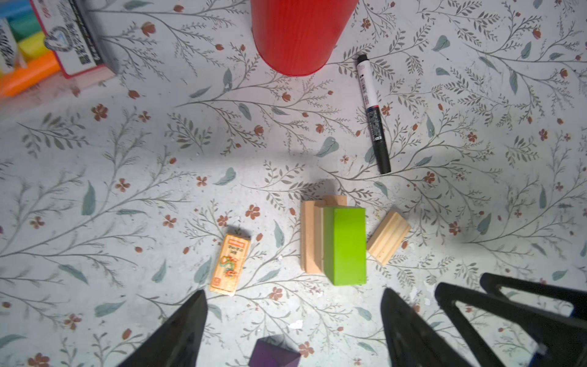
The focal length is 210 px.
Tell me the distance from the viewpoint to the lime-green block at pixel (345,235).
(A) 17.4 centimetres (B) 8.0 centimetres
(A)
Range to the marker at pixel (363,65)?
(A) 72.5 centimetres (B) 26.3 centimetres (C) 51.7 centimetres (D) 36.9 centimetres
(B)
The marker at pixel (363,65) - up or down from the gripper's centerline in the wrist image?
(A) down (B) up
(B)
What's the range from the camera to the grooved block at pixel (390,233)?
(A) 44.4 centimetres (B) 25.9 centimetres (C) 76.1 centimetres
(B)
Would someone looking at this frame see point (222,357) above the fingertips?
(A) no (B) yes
(A)
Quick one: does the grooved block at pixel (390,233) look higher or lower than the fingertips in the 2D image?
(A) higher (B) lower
(A)
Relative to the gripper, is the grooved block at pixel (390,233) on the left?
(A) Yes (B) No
(B)
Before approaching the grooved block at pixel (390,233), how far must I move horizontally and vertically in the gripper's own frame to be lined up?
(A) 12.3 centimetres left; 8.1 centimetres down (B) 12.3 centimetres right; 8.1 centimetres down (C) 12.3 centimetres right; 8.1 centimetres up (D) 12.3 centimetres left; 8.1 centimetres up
(B)
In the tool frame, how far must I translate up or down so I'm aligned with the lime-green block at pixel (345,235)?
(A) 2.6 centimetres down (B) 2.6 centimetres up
(A)
